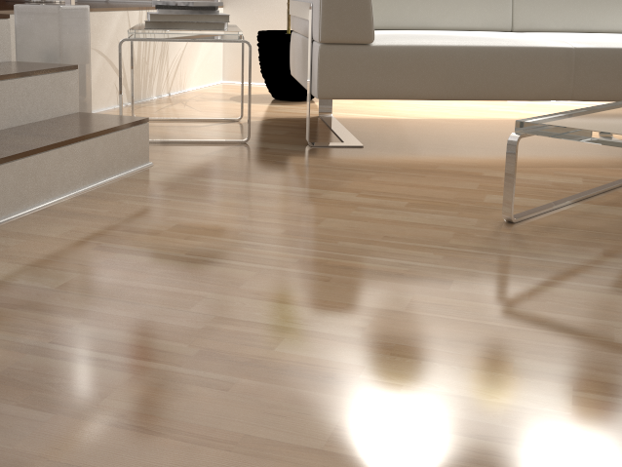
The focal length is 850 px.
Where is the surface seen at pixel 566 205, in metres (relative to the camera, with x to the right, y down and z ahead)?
(0.68, -0.08, 2.30)

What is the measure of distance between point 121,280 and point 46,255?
0.74ft

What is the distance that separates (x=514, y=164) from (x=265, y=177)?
0.77 m

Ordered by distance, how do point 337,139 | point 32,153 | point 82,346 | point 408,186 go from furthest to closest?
point 337,139 → point 408,186 → point 32,153 → point 82,346

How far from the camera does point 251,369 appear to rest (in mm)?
1272

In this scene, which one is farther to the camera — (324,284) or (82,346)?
(324,284)

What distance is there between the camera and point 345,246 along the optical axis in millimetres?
1879

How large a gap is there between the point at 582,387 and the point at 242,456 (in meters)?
0.52

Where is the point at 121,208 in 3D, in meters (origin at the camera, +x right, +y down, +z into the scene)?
(-0.48, -0.06, 2.13)

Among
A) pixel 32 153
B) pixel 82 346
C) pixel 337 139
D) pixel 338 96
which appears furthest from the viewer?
pixel 337 139

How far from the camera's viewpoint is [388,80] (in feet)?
9.31

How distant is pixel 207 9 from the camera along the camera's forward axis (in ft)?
9.82

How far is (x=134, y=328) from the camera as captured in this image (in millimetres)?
1404

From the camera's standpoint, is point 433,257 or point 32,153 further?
point 32,153

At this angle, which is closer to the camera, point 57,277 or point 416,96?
point 57,277

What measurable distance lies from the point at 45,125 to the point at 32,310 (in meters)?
1.08

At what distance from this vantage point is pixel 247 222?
2037 mm

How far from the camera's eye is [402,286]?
1.64 meters

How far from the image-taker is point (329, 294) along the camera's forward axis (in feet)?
5.20

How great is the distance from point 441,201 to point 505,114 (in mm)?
1800

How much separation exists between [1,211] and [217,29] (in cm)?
127

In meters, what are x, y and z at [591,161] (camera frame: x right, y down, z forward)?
(0.94, -0.25, 2.90)

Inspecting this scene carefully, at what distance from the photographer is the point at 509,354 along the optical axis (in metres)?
1.36
